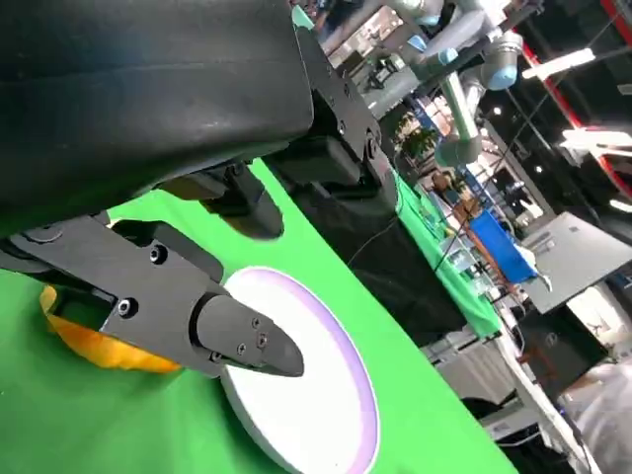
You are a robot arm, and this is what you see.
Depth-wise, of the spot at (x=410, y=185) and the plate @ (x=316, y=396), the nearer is the plate @ (x=316, y=396).
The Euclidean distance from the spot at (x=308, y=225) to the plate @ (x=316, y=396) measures 35.3 cm.
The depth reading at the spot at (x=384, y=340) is 59.3 cm.
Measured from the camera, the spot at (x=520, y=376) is 119.1 cm away.
